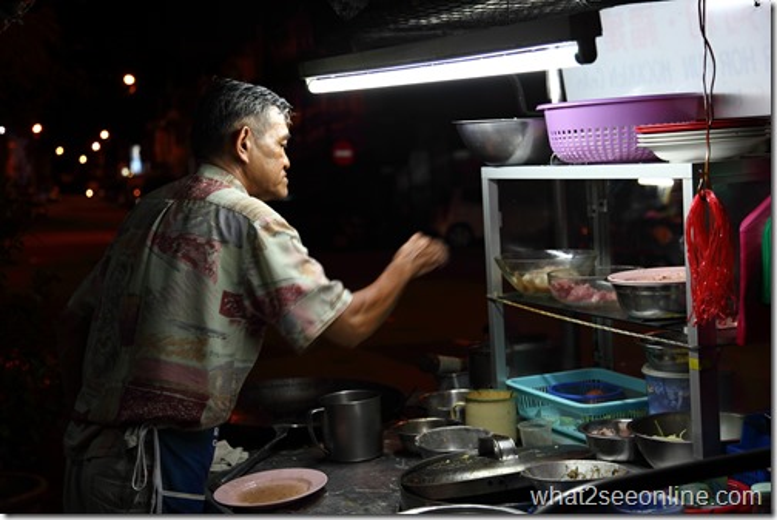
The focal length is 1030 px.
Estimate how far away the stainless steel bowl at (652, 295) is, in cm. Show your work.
Endpoints: (607, 279), (686, 277)
Actual size ≈ 26.7 cm
Apparent size = √((686 − 607)² + (279 − 277)²) = 79 px
Distance from the camera = focal length × actual size ÷ apparent size = 1030 × 26.7 ÷ 79 = 348.1 cm
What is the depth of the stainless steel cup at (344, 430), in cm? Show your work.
Endpoints: (307, 426), (382, 426)
Actual size ≈ 28.9 cm
Apparent size = 382 − 307 = 75 px
Distance from the camera = focal length × actual size ÷ apparent size = 1030 × 28.9 ÷ 75 = 396.9 cm
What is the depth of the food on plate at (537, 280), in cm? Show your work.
Endpoints: (512, 278), (558, 269)
Actual size ≈ 19.6 cm
Apparent size = √((558 − 512)² + (278 − 269)²) = 47 px
Distance from the camera = focal length × actual size ÷ apparent size = 1030 × 19.6 ÷ 47 = 429.5 cm
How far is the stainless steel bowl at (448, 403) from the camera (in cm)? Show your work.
Endpoints: (419, 399), (465, 399)
Actual size ≈ 20.7 cm
Apparent size = 465 − 419 = 46 px
Distance from the camera = focal length × actual size ÷ apparent size = 1030 × 20.7 ÷ 46 = 463.5 cm
